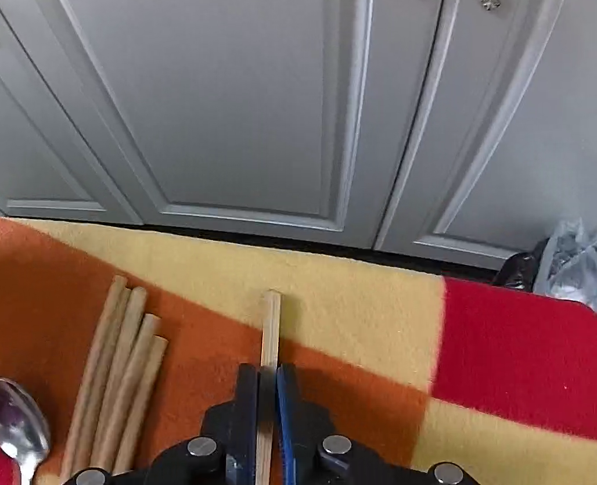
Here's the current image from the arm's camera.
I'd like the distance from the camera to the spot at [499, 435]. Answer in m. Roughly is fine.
I'd estimate 0.11 m.
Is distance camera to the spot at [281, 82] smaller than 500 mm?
yes
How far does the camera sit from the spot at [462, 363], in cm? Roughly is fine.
Depth: 12 cm.
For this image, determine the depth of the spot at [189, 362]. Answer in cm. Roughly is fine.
It's about 12 cm away.
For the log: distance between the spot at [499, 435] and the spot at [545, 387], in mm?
~31 mm
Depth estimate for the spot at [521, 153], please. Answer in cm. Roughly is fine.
36 cm.
